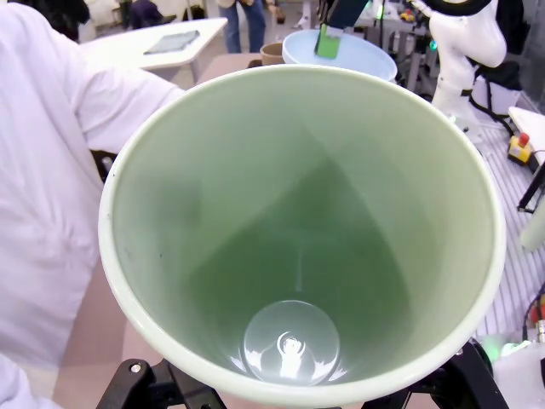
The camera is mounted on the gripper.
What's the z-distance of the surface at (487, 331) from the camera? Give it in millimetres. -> 494 millimetres
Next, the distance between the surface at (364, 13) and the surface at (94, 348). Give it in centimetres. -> 251.9 centimetres
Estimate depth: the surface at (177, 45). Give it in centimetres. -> 114.1 centimetres
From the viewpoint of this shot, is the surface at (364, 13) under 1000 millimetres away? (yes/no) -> no
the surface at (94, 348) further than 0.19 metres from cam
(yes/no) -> yes
